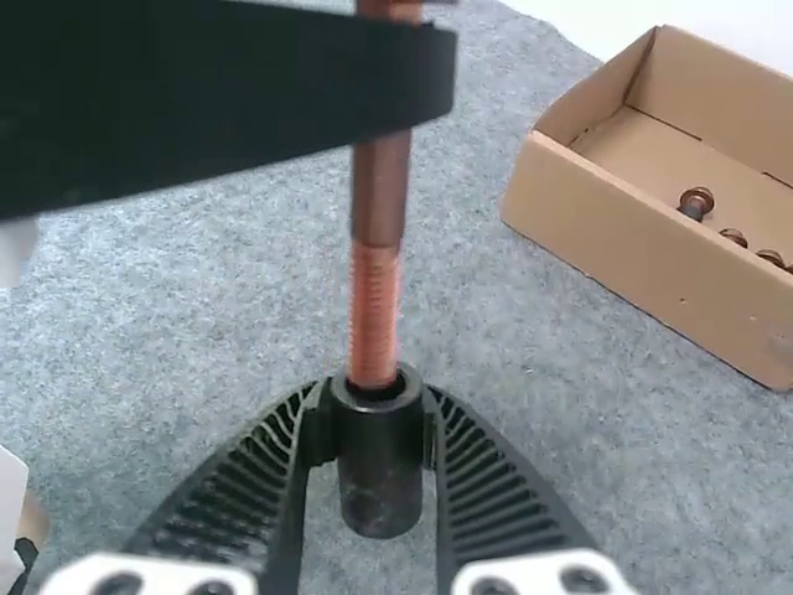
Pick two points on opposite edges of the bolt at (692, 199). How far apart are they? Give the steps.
True size ≈ 2.1 cm
Edge pixels: (681, 194), (711, 209)
Apparent size = √((711 - 681)² + (209 - 194)²) = 34 px
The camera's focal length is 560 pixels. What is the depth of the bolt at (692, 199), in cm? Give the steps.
Depth = focal length × true size / apparent size = 560 × 2.1 / 34 = 34.6 cm
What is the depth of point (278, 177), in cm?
35.6
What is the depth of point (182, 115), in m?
0.060
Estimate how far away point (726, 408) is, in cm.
29.6
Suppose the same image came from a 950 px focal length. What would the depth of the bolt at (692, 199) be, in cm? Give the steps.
Depth = focal length × true size / apparent size = 950 × 2.1 / 34 = 58.7 cm
